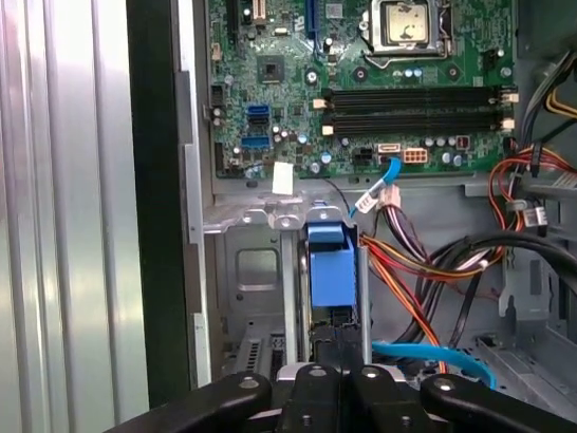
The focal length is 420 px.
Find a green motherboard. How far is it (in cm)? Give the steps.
Location: (361, 41)
Edges: (209, 53), (512, 45)
Apparent size = sqrt((512 - 209)**2 + (53 - 45)**2) = 303 px
Real size ~ 24.8 cm
Depth = focal length * real size / apparent size = 420 * 24.8 / 303 = 34.4 cm
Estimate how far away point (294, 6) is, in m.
0.336
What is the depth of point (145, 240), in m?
0.183
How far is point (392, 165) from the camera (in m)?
0.301
